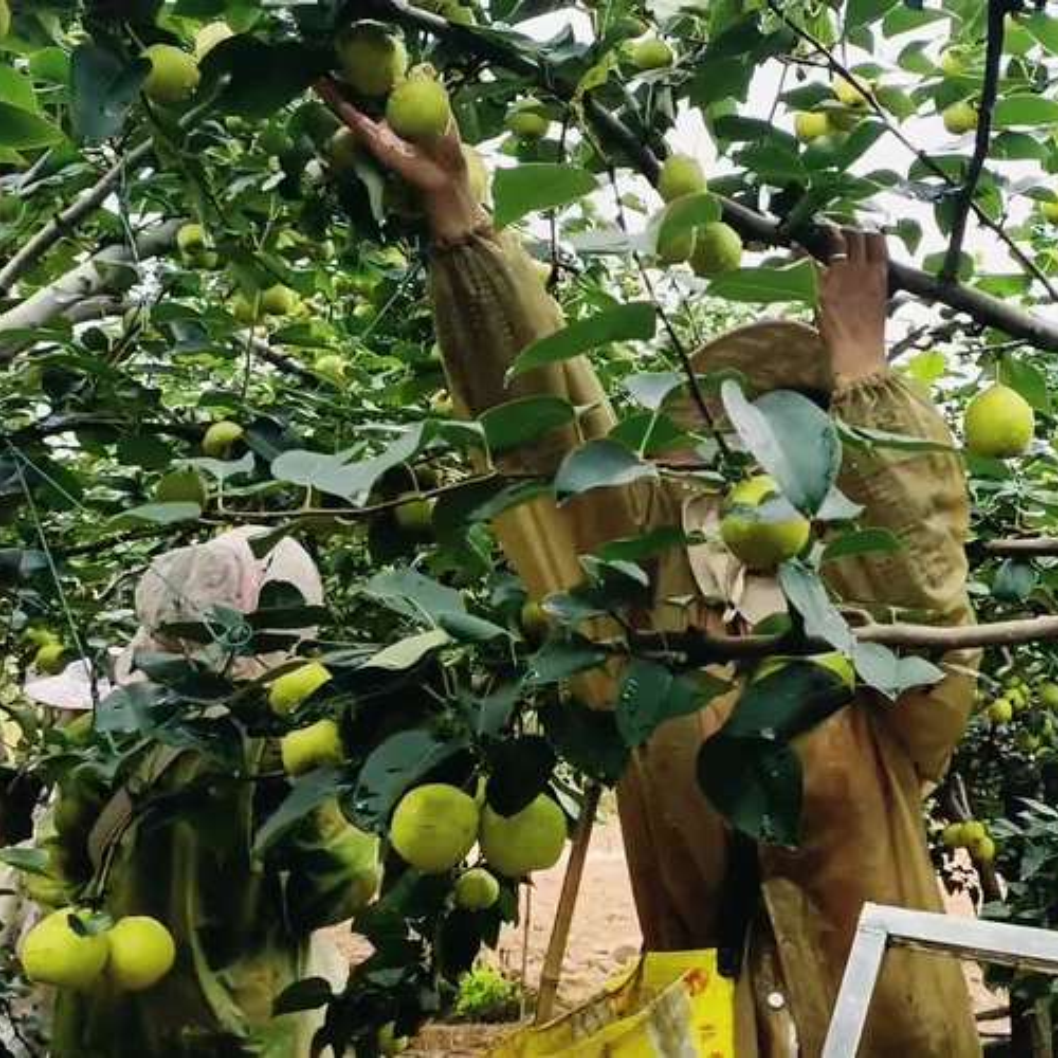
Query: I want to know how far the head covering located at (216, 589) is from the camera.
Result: 8.2ft
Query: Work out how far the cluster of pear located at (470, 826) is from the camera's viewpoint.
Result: 5.4ft
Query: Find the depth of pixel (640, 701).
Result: 4.7ft
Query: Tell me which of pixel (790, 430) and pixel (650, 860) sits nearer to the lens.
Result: pixel (790, 430)
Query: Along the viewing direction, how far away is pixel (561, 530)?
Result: 6.3ft
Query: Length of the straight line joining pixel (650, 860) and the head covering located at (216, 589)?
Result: 2.6ft
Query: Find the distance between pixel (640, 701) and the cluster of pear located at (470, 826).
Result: 1.0ft
